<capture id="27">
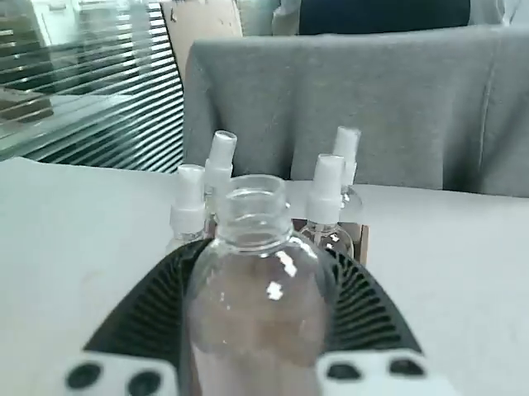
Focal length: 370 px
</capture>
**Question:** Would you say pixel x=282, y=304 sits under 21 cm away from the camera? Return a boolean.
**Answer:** true

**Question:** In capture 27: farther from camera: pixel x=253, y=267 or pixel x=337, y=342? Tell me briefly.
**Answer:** Probably pixel x=253, y=267.

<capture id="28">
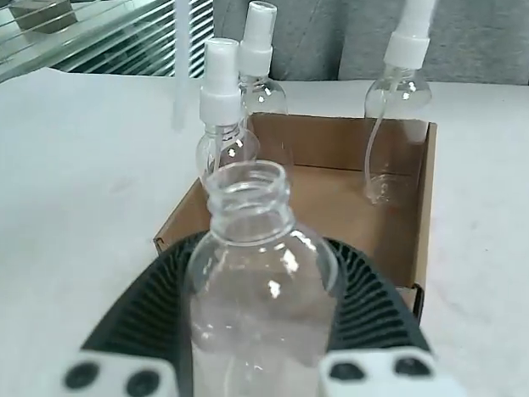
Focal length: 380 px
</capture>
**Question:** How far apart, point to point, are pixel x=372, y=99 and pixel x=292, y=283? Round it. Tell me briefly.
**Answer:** About 20 cm apart.

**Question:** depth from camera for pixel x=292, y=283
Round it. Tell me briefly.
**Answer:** Close to 11 cm.

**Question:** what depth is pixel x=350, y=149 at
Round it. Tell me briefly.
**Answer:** Around 35 cm.

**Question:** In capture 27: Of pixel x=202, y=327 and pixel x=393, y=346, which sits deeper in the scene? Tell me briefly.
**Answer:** Pixel x=202, y=327 lies farther out.

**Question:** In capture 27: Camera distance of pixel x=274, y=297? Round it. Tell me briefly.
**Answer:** Maybe 11 cm.

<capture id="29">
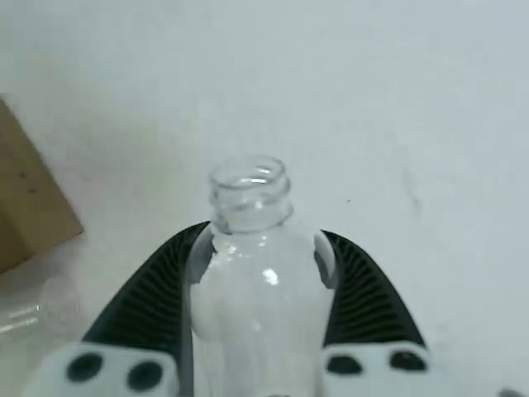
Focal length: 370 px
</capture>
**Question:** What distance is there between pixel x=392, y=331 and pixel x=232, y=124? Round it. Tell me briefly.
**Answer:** Roughly 19 cm.

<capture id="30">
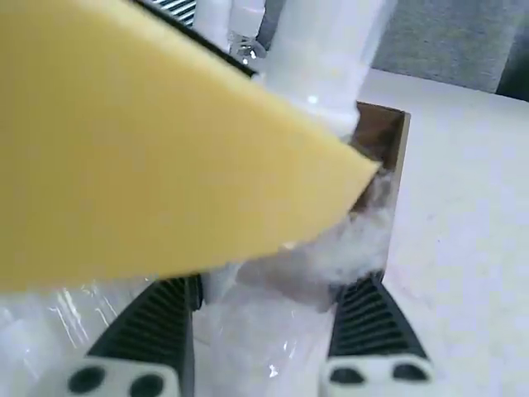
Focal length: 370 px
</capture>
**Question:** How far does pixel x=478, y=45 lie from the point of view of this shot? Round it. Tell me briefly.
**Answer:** I'd estimate 43 cm.

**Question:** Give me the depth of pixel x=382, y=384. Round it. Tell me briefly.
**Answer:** Estimated at 7 cm.

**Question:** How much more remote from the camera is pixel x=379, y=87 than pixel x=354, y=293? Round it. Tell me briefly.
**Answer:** Pixel x=379, y=87 is farther by 33 cm.

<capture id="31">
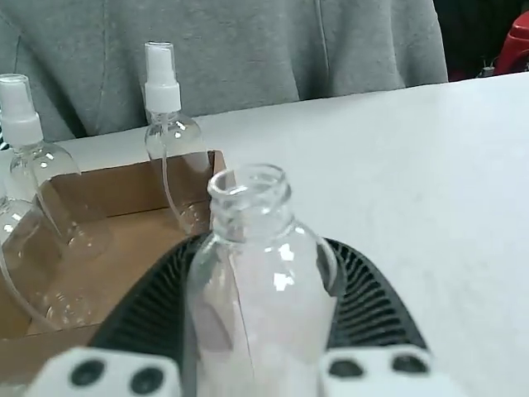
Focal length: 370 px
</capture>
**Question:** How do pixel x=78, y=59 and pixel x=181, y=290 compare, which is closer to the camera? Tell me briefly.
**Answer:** Pixel x=181, y=290 sits closer.

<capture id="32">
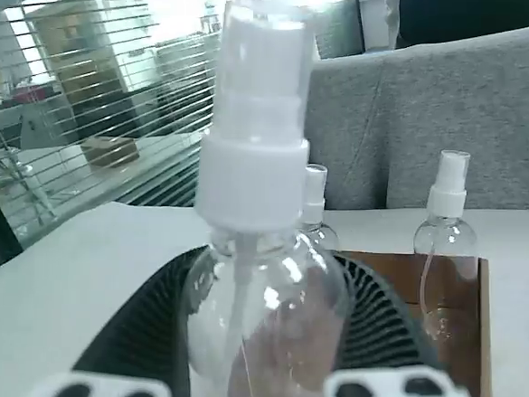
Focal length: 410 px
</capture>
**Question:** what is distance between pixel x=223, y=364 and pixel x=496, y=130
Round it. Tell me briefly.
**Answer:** Close to 48 cm.

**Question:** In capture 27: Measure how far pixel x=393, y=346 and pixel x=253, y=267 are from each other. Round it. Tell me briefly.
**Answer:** Somewhere around 4 cm.

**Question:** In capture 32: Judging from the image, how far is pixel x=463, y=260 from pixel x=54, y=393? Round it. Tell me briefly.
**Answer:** roughly 30 cm

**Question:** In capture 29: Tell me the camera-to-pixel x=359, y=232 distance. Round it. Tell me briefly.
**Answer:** Roughly 26 cm.

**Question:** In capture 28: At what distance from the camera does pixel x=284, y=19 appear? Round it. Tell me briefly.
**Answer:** Around 52 cm.

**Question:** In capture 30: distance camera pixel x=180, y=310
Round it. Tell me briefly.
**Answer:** Approximately 10 cm.

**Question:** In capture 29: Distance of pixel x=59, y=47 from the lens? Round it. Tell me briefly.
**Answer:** It's about 26 cm away.

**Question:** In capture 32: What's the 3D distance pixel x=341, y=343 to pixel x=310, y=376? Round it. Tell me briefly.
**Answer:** About 1 cm, straight-line.

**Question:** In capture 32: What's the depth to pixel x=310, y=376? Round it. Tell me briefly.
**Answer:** It's about 9 cm away.

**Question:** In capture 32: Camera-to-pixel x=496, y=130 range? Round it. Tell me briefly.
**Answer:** Looks like 47 cm.

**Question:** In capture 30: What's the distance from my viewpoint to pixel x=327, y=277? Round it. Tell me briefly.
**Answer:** I'd estimate 11 cm.

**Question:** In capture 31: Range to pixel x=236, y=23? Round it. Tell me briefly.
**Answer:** 45 cm.

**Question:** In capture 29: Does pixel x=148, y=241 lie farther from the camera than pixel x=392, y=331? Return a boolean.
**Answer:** true

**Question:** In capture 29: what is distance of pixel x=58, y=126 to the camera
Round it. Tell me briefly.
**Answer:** I'd say 26 cm.

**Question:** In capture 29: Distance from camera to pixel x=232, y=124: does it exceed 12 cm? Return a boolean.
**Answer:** true

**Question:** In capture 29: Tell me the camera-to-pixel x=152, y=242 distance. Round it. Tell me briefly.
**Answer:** Its depth is about 27 cm.

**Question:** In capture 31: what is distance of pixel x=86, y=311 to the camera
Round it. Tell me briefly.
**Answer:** 29 cm, roughly.

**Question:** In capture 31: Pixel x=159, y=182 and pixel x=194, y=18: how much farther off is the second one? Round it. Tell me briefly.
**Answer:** Close to 14 cm.

